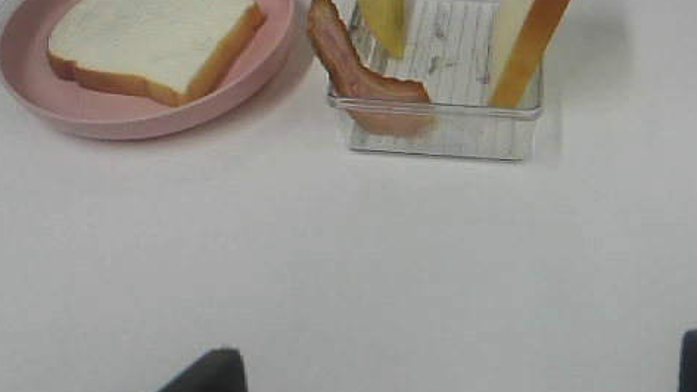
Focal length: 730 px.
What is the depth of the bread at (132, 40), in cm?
54.0
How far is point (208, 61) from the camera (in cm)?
50.4
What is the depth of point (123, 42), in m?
0.517
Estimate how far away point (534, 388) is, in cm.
37.4
